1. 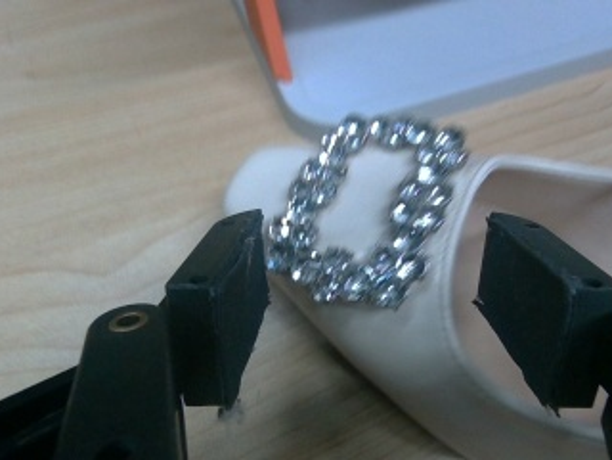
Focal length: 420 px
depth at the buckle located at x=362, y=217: 0.107 meters
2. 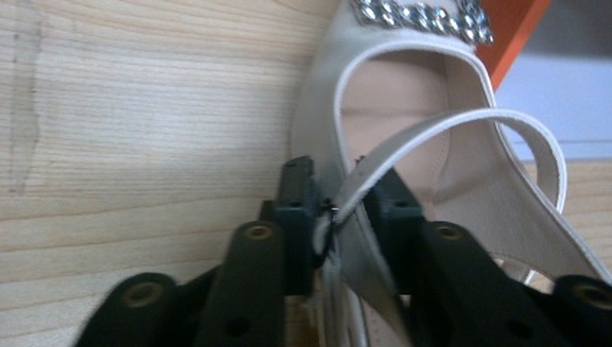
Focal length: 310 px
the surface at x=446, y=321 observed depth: 0.058 meters
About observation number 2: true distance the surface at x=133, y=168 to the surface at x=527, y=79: 0.209 meters
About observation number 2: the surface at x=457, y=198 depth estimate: 0.127 meters
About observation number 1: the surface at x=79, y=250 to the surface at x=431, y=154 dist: 0.123 meters
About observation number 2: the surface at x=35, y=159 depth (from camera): 0.116 meters
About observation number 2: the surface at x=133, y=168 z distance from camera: 0.124 meters
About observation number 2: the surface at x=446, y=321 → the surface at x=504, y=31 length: 0.138 meters
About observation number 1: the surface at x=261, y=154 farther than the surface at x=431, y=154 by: 0.023 meters
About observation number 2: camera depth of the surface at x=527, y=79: 0.176 meters
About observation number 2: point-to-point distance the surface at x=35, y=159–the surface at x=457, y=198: 0.165 meters
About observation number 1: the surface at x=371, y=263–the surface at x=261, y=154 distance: 0.053 meters
